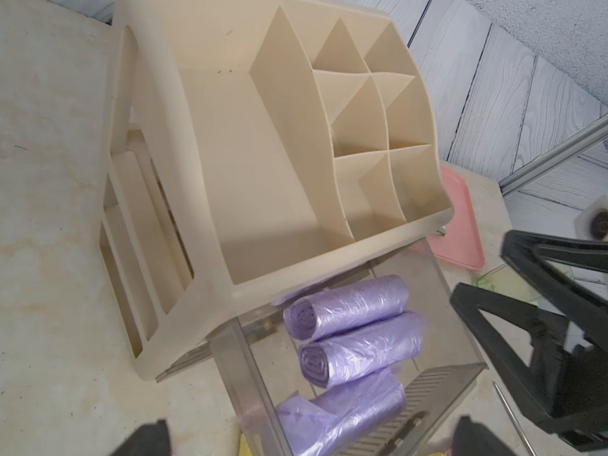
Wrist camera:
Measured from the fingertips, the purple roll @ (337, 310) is 14.4 cm away.
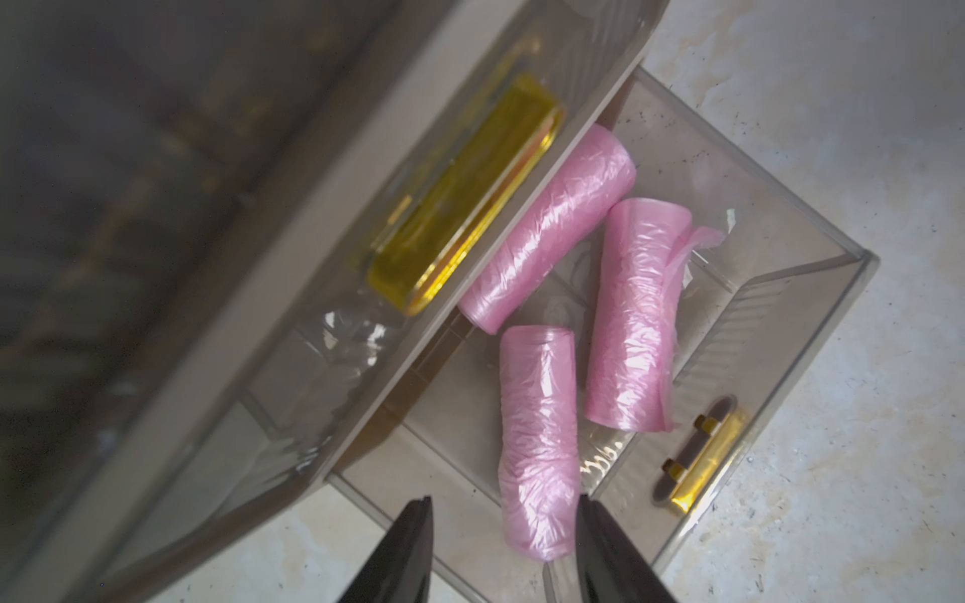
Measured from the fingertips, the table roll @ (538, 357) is 6.2 cm away.
